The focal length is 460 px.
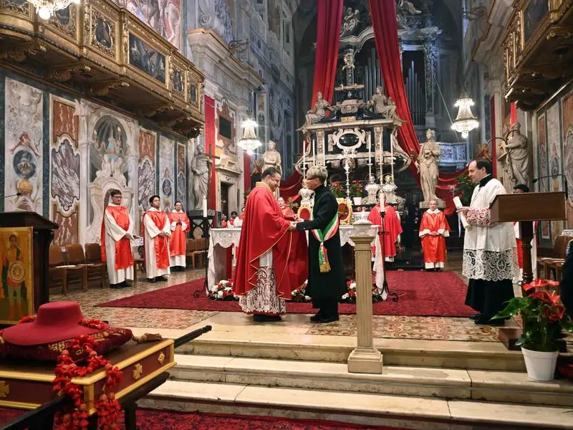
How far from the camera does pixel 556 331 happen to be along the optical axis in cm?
336

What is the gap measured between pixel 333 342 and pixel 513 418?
148cm

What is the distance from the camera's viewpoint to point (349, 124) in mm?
16307

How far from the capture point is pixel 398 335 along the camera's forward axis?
14.2ft

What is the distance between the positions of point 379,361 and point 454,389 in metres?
0.56

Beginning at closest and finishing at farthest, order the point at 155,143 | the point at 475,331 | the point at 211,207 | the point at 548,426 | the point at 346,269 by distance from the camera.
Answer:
the point at 548,426 → the point at 475,331 → the point at 346,269 → the point at 155,143 → the point at 211,207

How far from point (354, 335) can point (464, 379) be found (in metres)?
1.16

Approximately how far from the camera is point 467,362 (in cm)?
371

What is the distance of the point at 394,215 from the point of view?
1085cm

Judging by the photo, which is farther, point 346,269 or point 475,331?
point 346,269

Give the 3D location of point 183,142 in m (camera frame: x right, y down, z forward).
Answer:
(-3.07, -2.15, 13.58)

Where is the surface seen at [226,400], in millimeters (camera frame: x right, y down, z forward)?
(-452, 1398, 3468)

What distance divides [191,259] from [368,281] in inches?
379

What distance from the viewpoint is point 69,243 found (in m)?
8.79

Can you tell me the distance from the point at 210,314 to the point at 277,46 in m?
18.7

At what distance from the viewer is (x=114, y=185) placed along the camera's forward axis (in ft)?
33.6

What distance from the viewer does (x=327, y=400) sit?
3.40 metres

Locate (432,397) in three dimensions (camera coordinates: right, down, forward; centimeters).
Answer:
(109, 136, 344)

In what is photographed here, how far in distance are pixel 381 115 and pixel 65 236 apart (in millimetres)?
11350

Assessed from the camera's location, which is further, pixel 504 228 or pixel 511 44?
pixel 511 44

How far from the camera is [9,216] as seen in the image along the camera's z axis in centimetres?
510

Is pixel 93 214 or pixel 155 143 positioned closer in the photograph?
pixel 93 214

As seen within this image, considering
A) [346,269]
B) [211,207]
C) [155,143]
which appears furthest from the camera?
[211,207]
